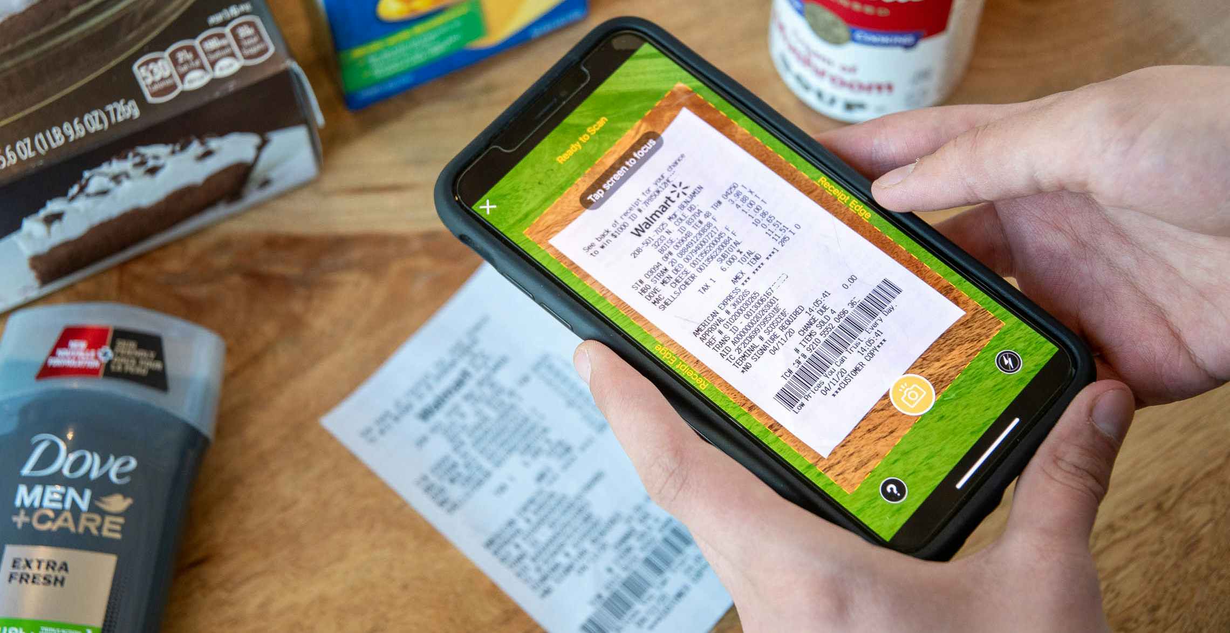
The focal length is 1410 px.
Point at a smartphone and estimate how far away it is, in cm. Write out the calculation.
Pixel: (765, 290)
Edges: (504, 112), (1021, 467)
Apparent size = sqrt((1021 - 504)^2 + (467 - 112)^2) = 627 px
Actual size ≈ 14.8 cm
Depth = focal length * actual size / apparent size = 1410 * 14.8 / 627 = 33.3 cm
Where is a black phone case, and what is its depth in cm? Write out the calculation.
Pixel: (672, 382)
Edges: (475, 141), (1026, 461)
Apparent size = sqrt((1026 - 475)^2 + (461 - 141)^2) = 637 px
Actual size ≈ 15.0 cm
Depth = focal length * actual size / apparent size = 1410 * 15.0 / 637 = 33.2 cm
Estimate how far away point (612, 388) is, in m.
0.32
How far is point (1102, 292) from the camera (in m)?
0.35
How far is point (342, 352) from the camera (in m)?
0.39
